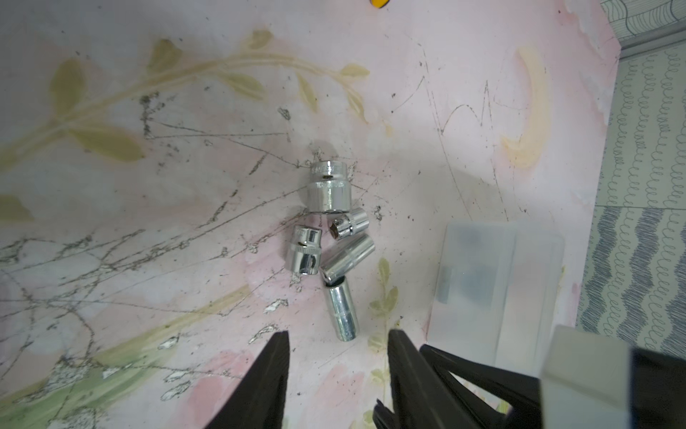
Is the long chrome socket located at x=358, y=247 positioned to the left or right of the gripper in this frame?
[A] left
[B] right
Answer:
B
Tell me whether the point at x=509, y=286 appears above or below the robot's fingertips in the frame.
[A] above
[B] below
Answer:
A
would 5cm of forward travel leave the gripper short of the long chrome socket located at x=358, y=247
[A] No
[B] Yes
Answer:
B
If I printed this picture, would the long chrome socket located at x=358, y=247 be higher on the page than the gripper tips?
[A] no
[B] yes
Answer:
B
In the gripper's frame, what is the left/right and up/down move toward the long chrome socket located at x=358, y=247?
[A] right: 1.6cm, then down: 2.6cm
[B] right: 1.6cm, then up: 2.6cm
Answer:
A
